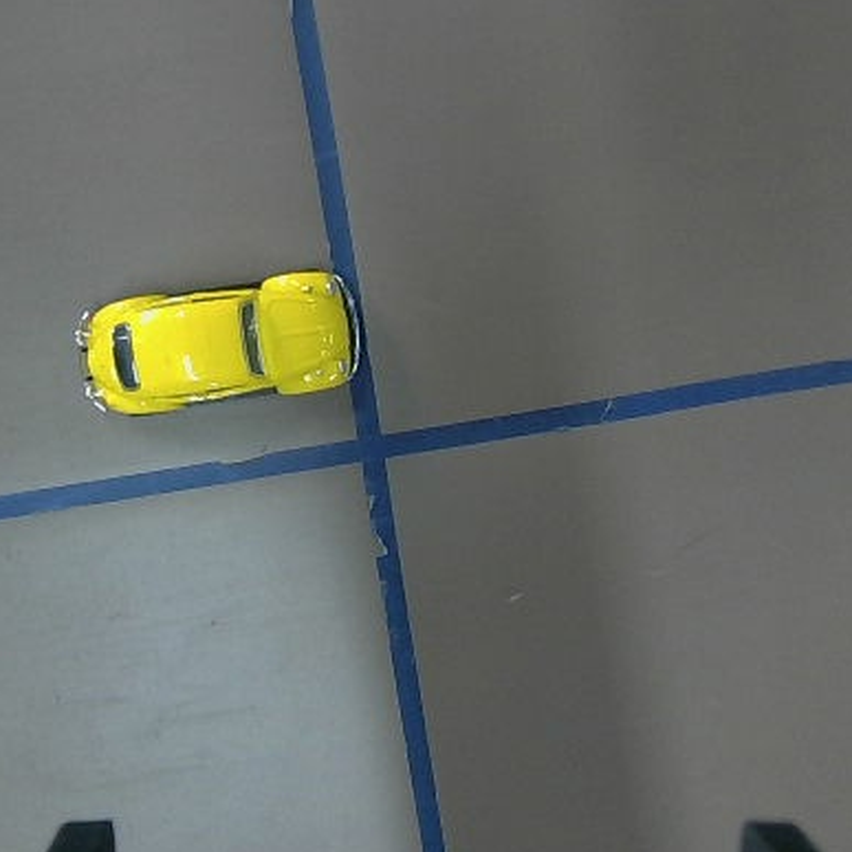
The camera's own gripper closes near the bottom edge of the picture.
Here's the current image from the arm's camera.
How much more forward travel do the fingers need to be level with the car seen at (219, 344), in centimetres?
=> 24.0
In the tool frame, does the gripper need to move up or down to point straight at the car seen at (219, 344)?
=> up
